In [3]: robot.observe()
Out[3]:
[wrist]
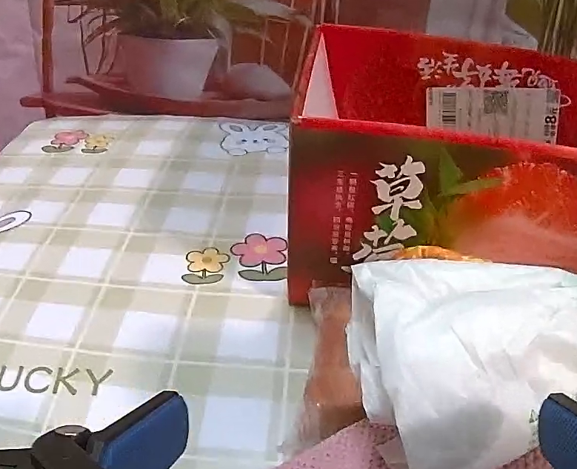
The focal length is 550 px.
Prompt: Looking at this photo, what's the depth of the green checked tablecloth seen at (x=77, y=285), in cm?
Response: ~35.8 cm

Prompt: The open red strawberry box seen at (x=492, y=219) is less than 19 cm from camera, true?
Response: nope

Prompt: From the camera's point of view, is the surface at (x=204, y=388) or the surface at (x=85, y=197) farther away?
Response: the surface at (x=85, y=197)

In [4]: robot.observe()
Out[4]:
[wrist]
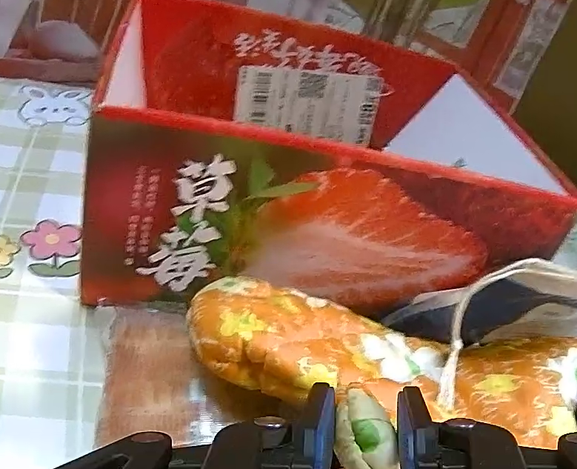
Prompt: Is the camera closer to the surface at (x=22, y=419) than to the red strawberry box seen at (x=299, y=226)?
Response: yep

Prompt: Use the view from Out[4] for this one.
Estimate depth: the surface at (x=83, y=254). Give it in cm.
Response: ~27.7 cm

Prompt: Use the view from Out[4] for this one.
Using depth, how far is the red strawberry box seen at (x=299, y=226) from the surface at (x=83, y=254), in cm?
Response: ~11.4 cm

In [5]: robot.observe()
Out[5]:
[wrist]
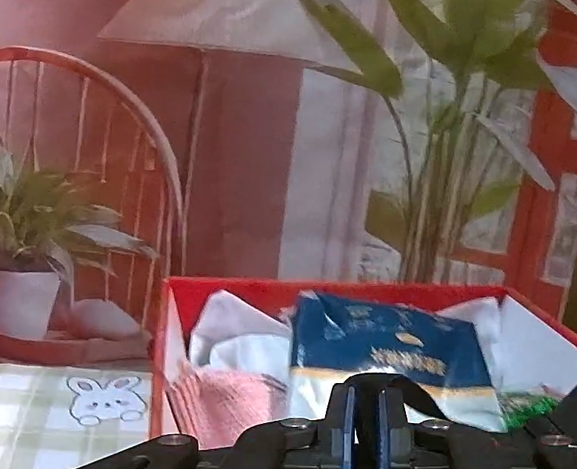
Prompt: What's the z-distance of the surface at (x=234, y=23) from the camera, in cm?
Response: ~53.7 cm

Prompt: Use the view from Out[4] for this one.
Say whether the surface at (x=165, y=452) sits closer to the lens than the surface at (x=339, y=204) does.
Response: yep

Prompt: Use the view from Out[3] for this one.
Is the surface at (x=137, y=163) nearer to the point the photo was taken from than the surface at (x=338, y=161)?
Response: nope

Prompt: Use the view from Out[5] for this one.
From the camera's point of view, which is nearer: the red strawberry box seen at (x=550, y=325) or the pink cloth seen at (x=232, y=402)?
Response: the pink cloth

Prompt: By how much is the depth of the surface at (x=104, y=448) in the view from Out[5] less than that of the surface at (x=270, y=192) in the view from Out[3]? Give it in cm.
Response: 6.2 cm

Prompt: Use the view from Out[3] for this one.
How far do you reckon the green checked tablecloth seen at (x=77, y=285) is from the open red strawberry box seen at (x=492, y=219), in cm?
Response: ~26.7 cm

